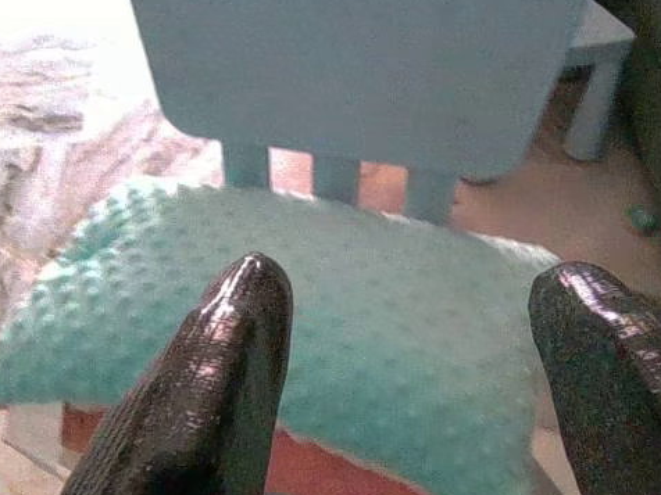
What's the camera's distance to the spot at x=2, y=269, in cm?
106.7 centimetres

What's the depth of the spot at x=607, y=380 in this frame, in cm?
7.4 centimetres

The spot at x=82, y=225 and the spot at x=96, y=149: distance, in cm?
85.0 centimetres

